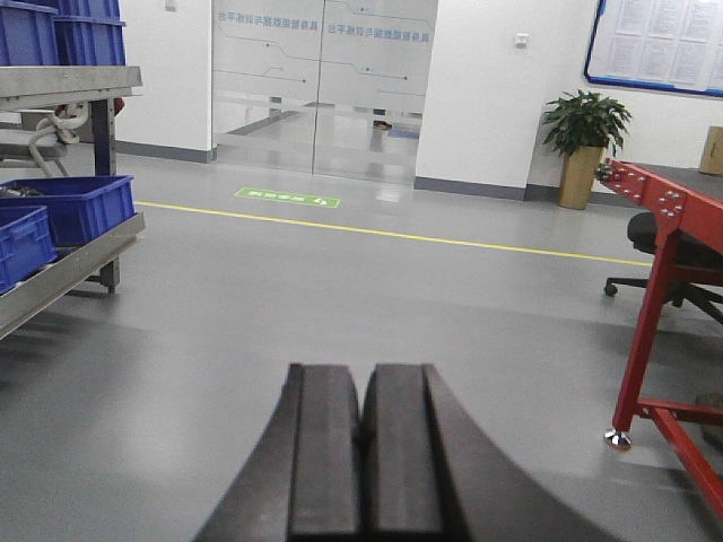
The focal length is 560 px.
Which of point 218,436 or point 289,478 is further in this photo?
point 218,436

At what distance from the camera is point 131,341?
1.981m

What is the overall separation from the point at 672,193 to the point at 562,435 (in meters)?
0.773

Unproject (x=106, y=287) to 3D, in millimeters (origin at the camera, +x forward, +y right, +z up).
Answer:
(2370, -1085, -144)

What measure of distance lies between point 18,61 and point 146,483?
1085 millimetres

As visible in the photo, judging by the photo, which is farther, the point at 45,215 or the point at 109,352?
the point at 109,352

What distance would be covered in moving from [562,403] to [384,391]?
76.80 inches

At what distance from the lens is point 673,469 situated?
1615mm

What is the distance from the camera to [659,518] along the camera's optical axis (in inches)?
55.96

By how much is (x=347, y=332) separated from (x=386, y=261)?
0.896 metres

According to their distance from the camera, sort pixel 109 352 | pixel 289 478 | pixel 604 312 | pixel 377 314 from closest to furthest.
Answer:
pixel 289 478 < pixel 109 352 < pixel 377 314 < pixel 604 312

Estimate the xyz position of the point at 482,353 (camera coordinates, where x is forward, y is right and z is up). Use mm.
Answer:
(2148, 454, -387)

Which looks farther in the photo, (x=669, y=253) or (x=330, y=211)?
(x=330, y=211)

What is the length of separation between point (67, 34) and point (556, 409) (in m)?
1.888

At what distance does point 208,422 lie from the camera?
1595 mm

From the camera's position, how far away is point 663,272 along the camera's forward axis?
1558 millimetres

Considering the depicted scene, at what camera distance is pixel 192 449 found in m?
1.488

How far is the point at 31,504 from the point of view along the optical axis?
4.154 feet

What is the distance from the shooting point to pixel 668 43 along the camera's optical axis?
4.586 m

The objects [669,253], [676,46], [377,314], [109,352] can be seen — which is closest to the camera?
[669,253]

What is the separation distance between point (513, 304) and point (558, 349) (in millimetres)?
426

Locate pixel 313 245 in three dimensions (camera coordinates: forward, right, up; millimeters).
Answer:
(3152, -286, 43)

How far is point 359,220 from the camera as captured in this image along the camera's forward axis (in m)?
3.742
